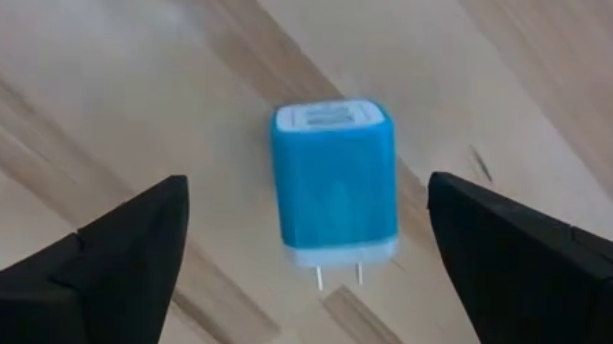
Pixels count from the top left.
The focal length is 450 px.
### How wide must the gripper open to fit around the small blue plug adapter, in cm? Return JSON.
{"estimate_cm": 3.2}

### How much is the distance from the small blue plug adapter at (335, 176) to the bench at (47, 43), in cm? Return JSON.
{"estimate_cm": 9.8}

### longest dimension the small blue plug adapter
(in cm) Return JSON.
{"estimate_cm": 4.8}

### Depth to the bench, please. (in cm) Return JSON.
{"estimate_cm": 13.9}

